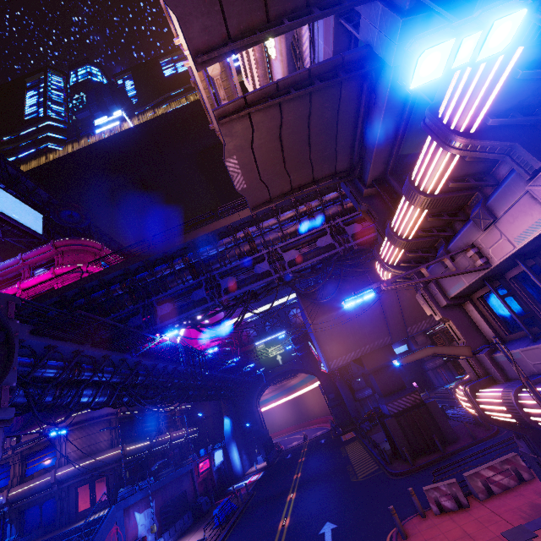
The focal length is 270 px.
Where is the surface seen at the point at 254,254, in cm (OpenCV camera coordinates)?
(-121, -121, 2094)

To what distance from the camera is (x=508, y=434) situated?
16.8 m

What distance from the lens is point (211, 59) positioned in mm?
5590

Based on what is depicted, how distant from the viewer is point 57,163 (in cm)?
6819

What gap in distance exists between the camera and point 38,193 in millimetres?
41312

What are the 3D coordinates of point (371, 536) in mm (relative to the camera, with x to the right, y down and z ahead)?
(4668, 12285, 12500)

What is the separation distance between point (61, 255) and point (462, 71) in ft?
153

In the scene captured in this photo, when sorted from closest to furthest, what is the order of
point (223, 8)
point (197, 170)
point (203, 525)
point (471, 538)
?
point (223, 8)
point (471, 538)
point (203, 525)
point (197, 170)

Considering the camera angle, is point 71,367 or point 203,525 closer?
point 71,367

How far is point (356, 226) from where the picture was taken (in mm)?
19844

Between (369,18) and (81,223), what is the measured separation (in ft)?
152

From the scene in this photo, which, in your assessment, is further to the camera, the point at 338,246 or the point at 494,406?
the point at 338,246

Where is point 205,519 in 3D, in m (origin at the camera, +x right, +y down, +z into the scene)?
(-6.15, 23.68, 25.73)

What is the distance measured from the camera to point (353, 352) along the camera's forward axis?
22328mm

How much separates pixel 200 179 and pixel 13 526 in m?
71.4

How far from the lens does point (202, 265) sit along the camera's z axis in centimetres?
2055

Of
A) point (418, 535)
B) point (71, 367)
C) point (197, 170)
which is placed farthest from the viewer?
point (197, 170)

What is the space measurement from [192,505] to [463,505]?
26700 millimetres

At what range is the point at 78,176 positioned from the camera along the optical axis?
2589 inches

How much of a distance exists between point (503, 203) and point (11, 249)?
101m

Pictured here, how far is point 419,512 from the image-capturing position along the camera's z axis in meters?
11.9

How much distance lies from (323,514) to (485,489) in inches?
388
